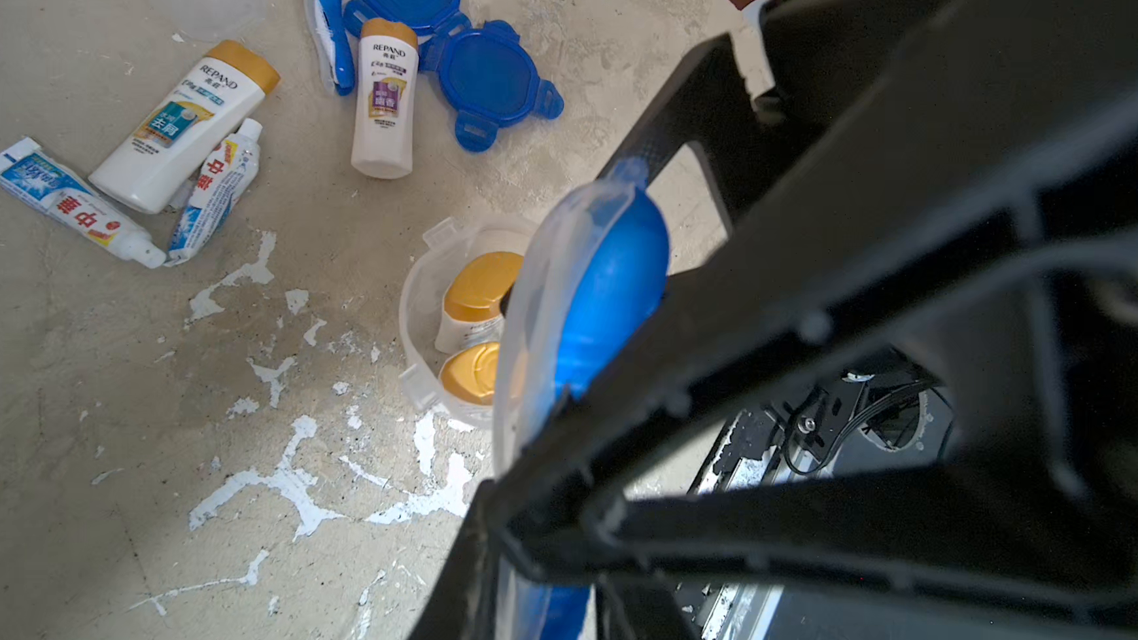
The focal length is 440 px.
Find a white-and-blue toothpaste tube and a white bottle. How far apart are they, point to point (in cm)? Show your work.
White-and-blue toothpaste tube: at (229, 169), depth ≈ 28.1 cm
White bottle: at (229, 82), depth ≈ 28.6 cm
Difference in the image plane ≈ 5.5 cm
Depth difference = 28.6 - 28.1 = 0.5 cm
Distance = √(difference in the image plane² + depth difference²) = √(5.5² + 0.5²) = 5.5 cm
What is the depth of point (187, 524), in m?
0.232
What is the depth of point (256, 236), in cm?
28.5
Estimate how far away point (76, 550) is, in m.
0.217
